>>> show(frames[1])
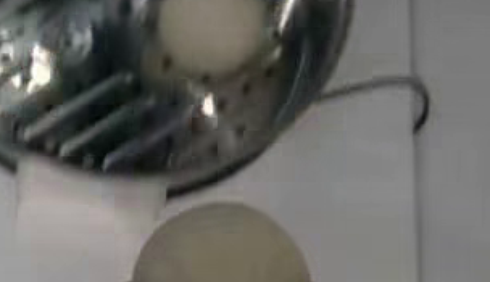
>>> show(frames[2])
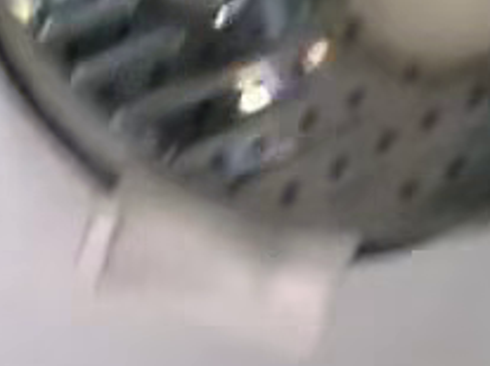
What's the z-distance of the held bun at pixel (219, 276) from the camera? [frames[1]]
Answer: approx. 22.0 centimeters
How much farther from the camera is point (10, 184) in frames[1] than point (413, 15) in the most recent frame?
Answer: 13.4 centimeters
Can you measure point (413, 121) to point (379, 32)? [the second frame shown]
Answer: approx. 4.1 centimeters
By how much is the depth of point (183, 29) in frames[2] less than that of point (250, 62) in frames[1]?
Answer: 7.0 centimeters
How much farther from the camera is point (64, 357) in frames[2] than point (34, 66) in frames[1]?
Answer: 7.3 centimeters
